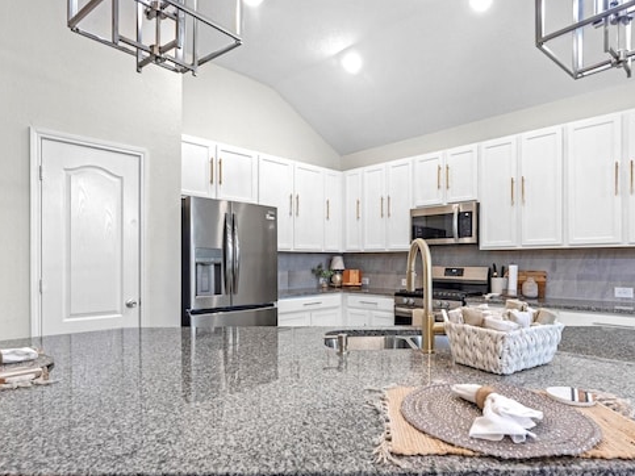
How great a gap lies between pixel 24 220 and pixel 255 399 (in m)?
2.45

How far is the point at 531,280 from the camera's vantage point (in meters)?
3.71

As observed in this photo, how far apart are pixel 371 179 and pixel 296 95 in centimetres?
129

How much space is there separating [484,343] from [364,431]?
0.54 m

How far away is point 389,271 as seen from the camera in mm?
5089

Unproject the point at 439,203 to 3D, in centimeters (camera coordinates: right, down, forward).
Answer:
(123, -34, 422)

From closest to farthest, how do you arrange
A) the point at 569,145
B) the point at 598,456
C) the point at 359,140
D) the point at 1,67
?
the point at 598,456 < the point at 1,67 < the point at 569,145 < the point at 359,140

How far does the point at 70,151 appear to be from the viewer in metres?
2.94

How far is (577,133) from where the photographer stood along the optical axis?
10.7 feet

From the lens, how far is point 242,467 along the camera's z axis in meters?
0.65

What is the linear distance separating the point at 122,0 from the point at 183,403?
328cm

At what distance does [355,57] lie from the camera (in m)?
4.19

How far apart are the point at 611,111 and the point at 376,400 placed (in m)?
3.59

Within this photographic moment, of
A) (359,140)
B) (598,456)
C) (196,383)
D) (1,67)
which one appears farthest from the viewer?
(359,140)

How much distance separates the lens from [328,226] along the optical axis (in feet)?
16.5

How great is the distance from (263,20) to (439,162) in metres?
2.05

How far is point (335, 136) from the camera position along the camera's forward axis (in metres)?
5.34

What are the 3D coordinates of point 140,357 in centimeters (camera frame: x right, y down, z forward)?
(-56, 38, 137)

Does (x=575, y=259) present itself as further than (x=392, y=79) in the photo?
No

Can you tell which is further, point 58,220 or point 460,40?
point 460,40

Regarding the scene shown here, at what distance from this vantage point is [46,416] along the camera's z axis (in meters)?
0.88

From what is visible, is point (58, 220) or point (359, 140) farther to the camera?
point (359, 140)

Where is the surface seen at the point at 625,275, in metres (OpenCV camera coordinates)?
(2.48, 0.30, 3.26)
